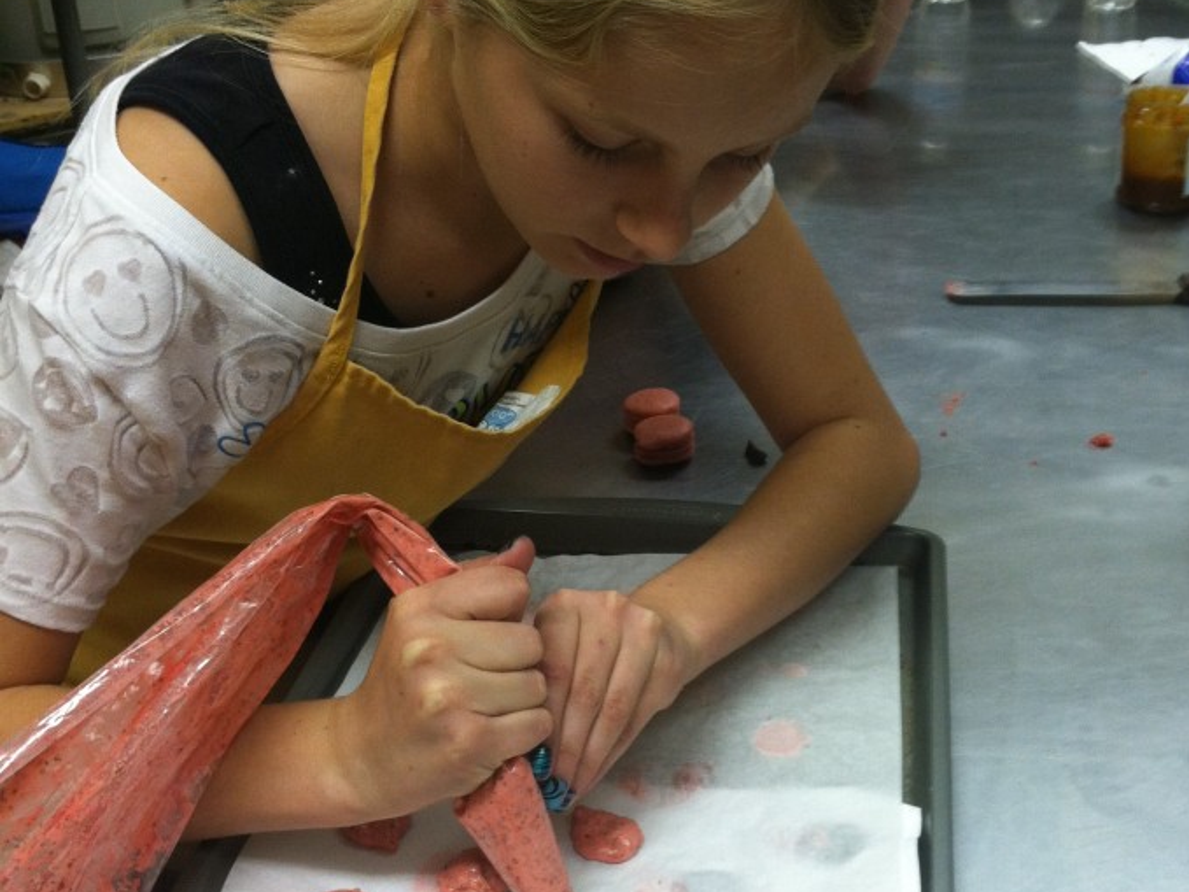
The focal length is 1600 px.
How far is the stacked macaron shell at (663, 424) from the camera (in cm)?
116.9
